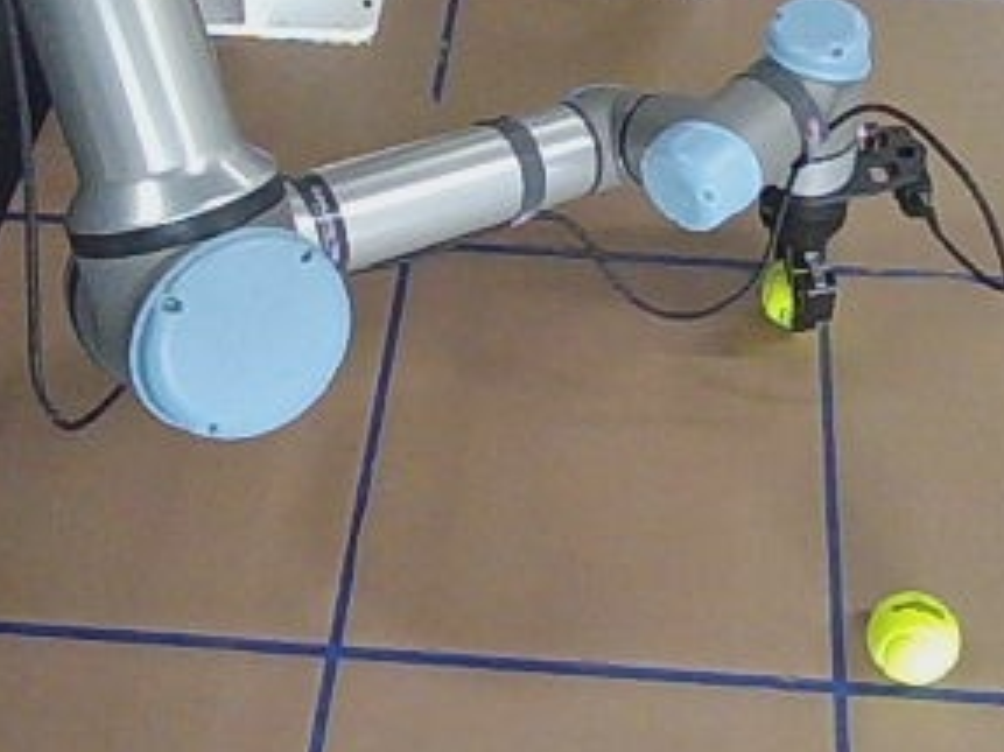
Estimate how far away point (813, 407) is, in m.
1.149
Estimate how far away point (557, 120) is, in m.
0.969
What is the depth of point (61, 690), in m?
1.003
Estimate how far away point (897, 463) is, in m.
1.117
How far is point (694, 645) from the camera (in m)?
1.024
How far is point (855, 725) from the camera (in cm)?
98.7
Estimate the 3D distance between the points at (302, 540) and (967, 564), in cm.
54.9
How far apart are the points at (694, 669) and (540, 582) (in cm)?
14.2
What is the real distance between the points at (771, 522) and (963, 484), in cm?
17.1
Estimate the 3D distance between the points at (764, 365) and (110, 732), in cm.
62.1
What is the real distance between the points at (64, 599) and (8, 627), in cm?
4.6
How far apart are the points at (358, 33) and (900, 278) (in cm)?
63.5
